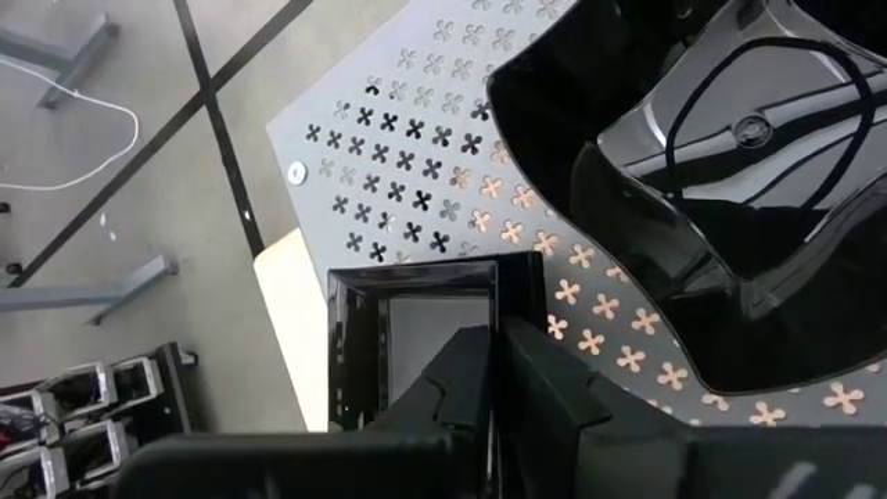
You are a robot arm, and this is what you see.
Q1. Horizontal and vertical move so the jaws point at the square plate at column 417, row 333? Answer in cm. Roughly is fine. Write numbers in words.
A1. left two centimetres, down one centimetre

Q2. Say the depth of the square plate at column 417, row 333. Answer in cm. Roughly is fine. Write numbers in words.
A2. thirteen centimetres

